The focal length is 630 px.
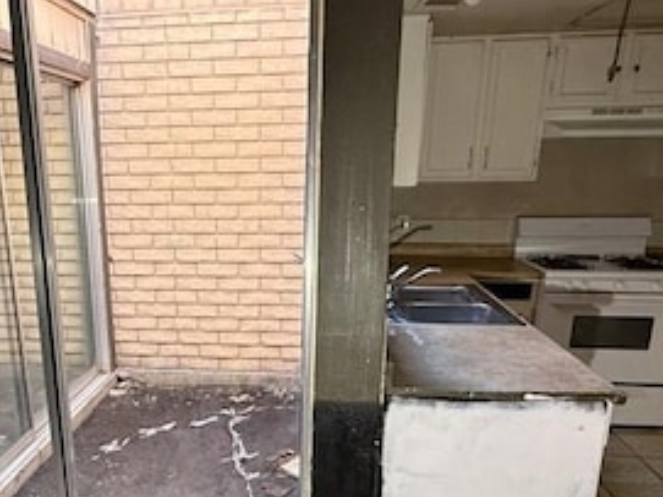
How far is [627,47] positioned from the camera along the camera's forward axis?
152 inches

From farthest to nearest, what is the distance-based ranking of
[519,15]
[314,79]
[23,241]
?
[519,15]
[23,241]
[314,79]

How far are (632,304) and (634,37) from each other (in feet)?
4.66

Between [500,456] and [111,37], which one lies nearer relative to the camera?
[500,456]

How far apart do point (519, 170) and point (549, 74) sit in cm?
51

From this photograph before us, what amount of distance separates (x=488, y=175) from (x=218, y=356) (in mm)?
1954

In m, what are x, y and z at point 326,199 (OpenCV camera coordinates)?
(-0.03, -0.10, 1.54)

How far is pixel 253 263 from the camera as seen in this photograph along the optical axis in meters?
3.90

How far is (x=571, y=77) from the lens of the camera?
3874 mm

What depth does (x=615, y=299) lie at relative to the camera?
3.52 metres

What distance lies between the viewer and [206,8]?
3.81 metres

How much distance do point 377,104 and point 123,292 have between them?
2.92 m

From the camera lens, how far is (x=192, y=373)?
13.3 feet

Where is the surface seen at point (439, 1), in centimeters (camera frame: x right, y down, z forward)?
(42, -102, 302)

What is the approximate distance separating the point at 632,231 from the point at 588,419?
2638 millimetres

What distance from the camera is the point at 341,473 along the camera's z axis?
1.65 meters

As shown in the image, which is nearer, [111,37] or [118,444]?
[118,444]

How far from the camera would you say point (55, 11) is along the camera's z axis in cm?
336

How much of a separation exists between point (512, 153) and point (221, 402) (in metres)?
2.23

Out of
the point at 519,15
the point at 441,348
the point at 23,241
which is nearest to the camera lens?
the point at 441,348

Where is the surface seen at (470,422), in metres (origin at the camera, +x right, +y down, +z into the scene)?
(0.36, 0.48, 1.71)

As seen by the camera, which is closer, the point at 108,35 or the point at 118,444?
the point at 118,444

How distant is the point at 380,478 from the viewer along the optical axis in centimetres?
170
